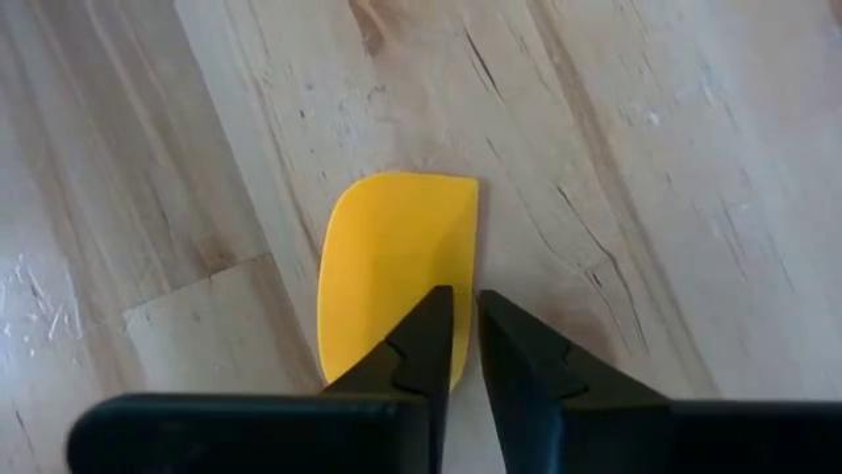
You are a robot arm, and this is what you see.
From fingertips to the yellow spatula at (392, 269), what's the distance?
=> 0.02 meters
